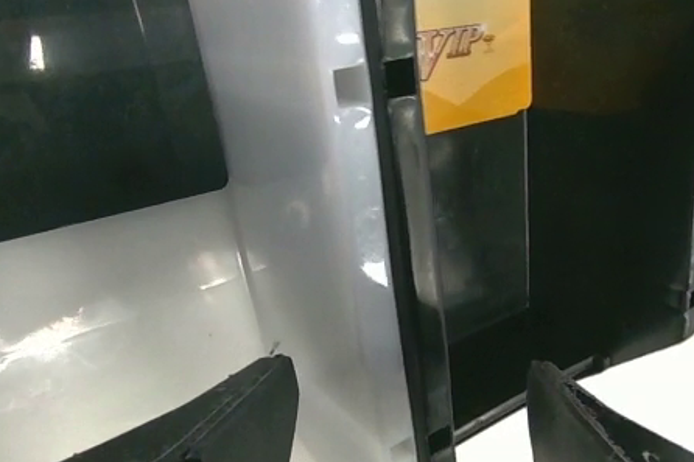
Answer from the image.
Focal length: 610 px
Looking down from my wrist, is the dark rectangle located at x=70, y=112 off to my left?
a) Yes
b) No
a
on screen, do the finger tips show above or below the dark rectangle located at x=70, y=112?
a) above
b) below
b
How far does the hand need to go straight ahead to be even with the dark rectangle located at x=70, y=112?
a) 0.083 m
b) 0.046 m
b
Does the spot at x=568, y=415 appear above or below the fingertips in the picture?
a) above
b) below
b
